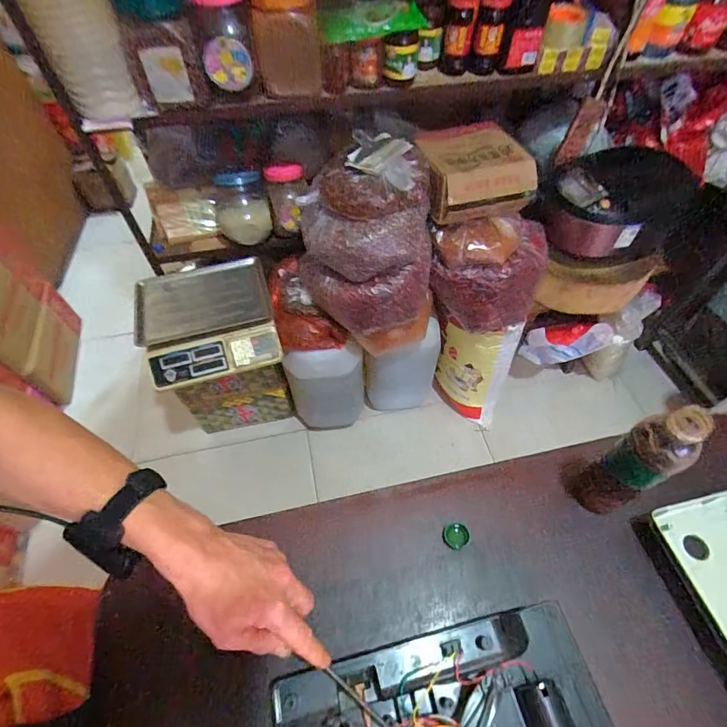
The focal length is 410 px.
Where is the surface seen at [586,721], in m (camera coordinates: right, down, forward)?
(0.228, 0.366, 0.422)

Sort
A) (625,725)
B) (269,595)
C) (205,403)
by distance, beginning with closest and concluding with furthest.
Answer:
(269,595) → (625,725) → (205,403)

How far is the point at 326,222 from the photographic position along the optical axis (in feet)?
3.156

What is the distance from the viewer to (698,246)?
167.0cm

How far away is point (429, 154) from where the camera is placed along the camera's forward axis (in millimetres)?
1025

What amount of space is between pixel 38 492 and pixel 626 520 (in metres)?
0.643

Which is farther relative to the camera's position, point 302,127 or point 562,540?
point 302,127

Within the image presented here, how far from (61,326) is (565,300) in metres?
1.668

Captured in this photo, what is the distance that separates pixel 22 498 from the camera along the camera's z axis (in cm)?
34.2

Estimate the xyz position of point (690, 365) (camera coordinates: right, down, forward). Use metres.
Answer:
(1.287, 0.007, 1.631)

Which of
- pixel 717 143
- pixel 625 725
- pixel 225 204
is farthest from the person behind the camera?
pixel 717 143

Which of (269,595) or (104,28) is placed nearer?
(269,595)

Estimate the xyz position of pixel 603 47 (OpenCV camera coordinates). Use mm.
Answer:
(636, -839, 1097)

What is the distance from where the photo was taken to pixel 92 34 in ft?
2.579

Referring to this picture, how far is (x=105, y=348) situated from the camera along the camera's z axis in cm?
144.3

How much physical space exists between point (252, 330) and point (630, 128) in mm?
1505

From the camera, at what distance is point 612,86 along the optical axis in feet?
3.638

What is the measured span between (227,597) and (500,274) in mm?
885

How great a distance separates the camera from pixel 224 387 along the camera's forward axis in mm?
1219

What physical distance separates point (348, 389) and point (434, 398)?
371mm

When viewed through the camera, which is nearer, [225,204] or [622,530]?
[622,530]

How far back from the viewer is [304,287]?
42.53 inches

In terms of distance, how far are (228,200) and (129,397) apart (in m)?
0.773
